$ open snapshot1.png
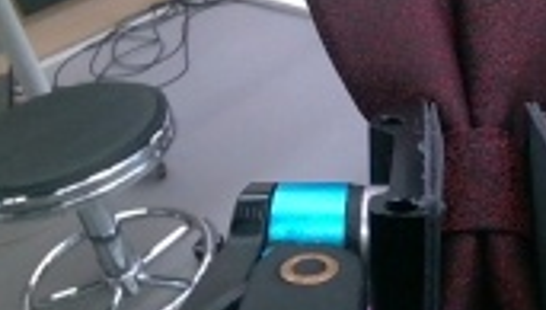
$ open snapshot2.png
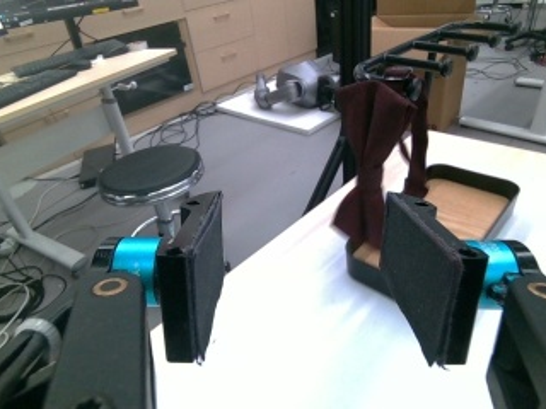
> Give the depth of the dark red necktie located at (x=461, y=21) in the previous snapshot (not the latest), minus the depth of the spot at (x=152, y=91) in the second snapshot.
-232.7 centimeters
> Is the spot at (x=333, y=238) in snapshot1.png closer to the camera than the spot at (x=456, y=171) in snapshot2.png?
yep
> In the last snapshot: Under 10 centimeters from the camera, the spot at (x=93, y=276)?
yep
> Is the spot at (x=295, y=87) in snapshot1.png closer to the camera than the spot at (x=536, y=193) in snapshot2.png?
nope
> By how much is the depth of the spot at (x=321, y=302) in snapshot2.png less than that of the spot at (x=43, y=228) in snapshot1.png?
128.9 centimeters
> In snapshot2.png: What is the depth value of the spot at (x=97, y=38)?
208.6 centimeters
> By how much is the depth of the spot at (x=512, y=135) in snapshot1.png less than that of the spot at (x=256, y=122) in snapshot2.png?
226.2 centimeters
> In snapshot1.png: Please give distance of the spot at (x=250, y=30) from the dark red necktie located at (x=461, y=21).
222.4 centimeters
